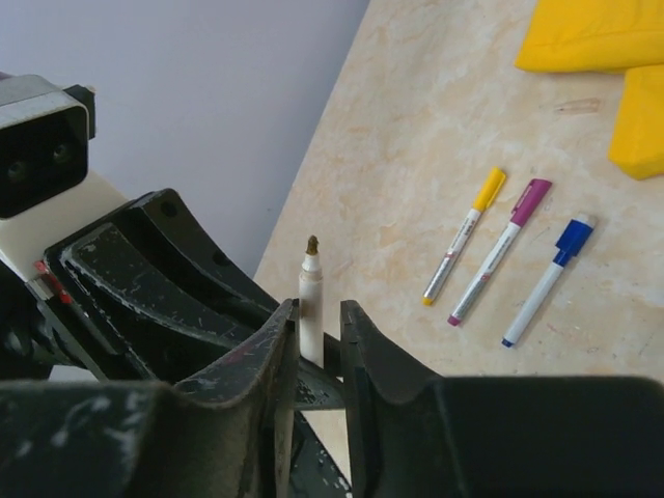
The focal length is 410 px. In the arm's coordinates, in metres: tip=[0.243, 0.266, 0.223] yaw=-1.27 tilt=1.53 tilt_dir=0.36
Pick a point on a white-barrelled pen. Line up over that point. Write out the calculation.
White-barrelled pen: pixel (312, 270)
Spot straight below the gripper: (321, 307)
Gap right in the picture ≈ 0.012 m, after correcting for the viewing angle (in raw pixels, the point is left of the landing spot)
Gap up in the picture ≈ 0.005 m
Picture right, in the arm's axes = (cos(yaw), sin(yaw)) = (cos(-1.27), sin(-1.27)) = (0.296, -0.955)
Picture up, in the arm's axes = (-sin(yaw), cos(yaw)) = (0.955, 0.296)
Move = gap right × picture right + gap up × picture up = 0.012 × (0.296, -0.955) + 0.005 × (0.955, 0.296) = (0.008, -0.010) m
Target = tip + move = (0.243, 0.266) + (0.008, -0.010) = (0.251, 0.256) m
Distance to move = √(0.008² + (-0.010)²) = 0.013 m
Lined up before moving (within 0.02 m)? 0.013 < 0.02, so yes
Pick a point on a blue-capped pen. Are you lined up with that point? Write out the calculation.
Blue-capped pen: pixel (577, 232)
Spot straight below the gripper: (321, 307)
Gap right in the picture ≈ 0.038 m
Gap up in the picture ≈ 0.105 m
Picture right, in the arm's axes = (cos(yaw), sin(yaw)) = (cos(-1.27), sin(-1.27)) = (0.296, -0.955)
Picture up, in the arm's axes = (-sin(yaw), cos(yaw)) = (0.955, 0.296)
Move = gap right × picture right + gap up × picture up = 0.038 × (0.296, -0.955) + 0.105 × (0.955, 0.296) = (0.112, -0.005) m
Target = tip + move = (0.243, 0.266) + (0.112, -0.005) = (0.355, 0.261) m
Distance to move = √(0.112² + (-0.005)²) = 0.112 m
Lined up (within 0.02 m)? 0.112 ≥ 0.02, so no
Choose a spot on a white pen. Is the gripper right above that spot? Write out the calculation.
White pen: pixel (537, 187)
Spot straight below the gripper: (321, 307)
Gap right in the picture ≈ 0.025 m
Gap up in the picture ≈ 0.158 m
Picture right, in the arm's axes = (cos(yaw), sin(yaw)) = (cos(-1.27), sin(-1.27)) = (0.296, -0.955)
Picture up, in the arm's axes = (-sin(yaw), cos(yaw)) = (0.955, 0.296)
Move = gap right × picture right + gap up × picture up = 0.025 × (0.296, -0.955) + 0.158 × (0.955, 0.296) = (0.158, 0.023) m
Target = tip + move = (0.243, 0.266) + (0.158, 0.023) = (0.401, 0.289) m
Distance to move = √(0.158² + 0.023²) = 0.160 m
Lined up (within 0.02 m)? 0.160 ≥ 0.02, so no
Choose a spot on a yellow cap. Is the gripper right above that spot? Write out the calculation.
Yellow cap: pixel (494, 182)
Spot straight below the gripper: (321, 307)
Gap right in the picture ≈ -0.006 m, after correcting for the viewing angle (in raw pixels, the point is right of the landing spot)
Gap up in the picture ≈ 0.189 m
Picture right, in the arm's axes = (cos(yaw), sin(yaw)) = (cos(-1.27), sin(-1.27)) = (0.296, -0.955)
Picture up, in the arm's axes = (-sin(yaw), cos(yaw)) = (0.955, 0.296)
Move = gap right × picture right + gap up × picture up = -0.006 × (0.296, -0.955) + 0.189 × (0.955, 0.296) = (0.179, 0.062) m
Target = tip + move = (0.243, 0.266) + (0.179, 0.062) = (0.422, 0.328) m
Distance to move = √(0.179² + 0.062²) = 0.189 m
Lined up (within 0.02 m)? 0.189 ≥ 0.02, so no
